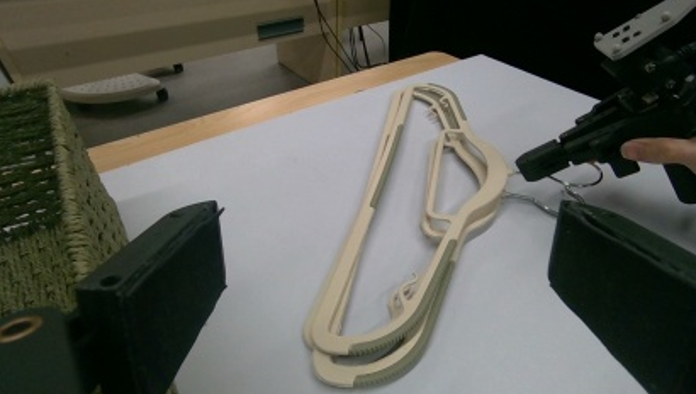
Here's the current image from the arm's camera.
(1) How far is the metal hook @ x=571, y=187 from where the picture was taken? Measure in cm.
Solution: 38.0cm.
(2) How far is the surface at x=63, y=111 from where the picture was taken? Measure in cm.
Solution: 24.8cm.
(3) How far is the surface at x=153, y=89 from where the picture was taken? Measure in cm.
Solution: 170.4cm.
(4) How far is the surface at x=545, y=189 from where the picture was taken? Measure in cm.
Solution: 37.6cm.
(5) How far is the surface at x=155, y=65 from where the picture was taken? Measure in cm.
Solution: 131.2cm.
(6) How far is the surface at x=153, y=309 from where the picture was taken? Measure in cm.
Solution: 6.5cm.
